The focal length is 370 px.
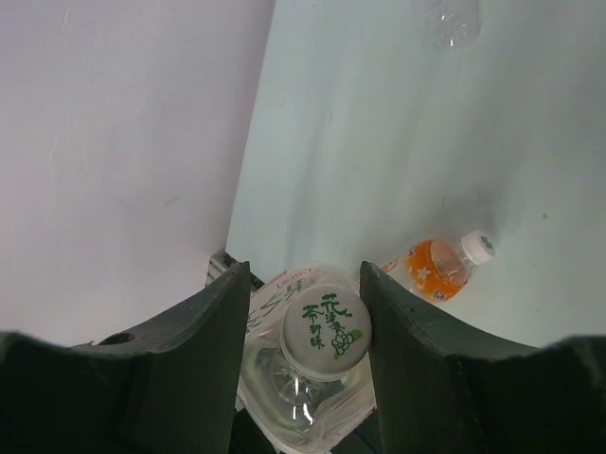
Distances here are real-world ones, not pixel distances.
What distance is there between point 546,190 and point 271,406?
0.319 m

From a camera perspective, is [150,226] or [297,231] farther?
[150,226]

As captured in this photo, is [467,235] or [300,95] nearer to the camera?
[467,235]

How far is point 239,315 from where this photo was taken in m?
0.125

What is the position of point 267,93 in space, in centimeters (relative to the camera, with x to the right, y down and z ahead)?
(-7.8, -26.7, 72.5)

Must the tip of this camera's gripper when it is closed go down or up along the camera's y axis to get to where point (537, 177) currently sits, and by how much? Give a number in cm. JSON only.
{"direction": "up", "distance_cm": 6.6}

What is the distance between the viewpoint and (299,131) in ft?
2.091

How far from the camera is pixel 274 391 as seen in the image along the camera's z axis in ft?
0.527

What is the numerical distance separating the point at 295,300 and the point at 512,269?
1.008 ft

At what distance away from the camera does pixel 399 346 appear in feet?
0.280

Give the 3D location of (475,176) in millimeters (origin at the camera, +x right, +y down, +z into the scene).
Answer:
(180, -57, 394)

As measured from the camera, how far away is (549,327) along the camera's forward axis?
13.08 inches

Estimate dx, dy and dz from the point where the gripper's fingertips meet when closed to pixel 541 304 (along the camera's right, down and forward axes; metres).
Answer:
(0.217, 0.052, 0.189)

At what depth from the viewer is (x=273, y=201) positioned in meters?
0.689

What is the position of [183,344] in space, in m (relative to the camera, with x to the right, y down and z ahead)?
(-0.024, 0.023, 0.073)

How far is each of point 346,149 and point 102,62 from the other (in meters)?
0.451

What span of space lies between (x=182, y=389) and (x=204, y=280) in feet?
2.807

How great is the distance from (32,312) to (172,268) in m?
0.266

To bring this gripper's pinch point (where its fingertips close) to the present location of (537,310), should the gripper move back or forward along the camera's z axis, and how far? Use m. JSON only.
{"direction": "forward", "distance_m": 0.192}

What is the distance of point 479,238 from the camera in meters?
0.349

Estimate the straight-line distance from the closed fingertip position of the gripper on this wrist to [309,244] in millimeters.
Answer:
453

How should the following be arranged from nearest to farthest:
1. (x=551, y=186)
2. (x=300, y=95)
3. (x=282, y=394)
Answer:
(x=282, y=394) < (x=551, y=186) < (x=300, y=95)

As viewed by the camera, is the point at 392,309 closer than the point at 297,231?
Yes

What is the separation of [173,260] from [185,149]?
24.7 centimetres

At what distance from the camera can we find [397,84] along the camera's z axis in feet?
1.579

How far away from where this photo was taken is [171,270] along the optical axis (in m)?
0.831

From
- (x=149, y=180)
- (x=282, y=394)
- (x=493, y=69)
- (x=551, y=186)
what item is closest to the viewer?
(x=282, y=394)
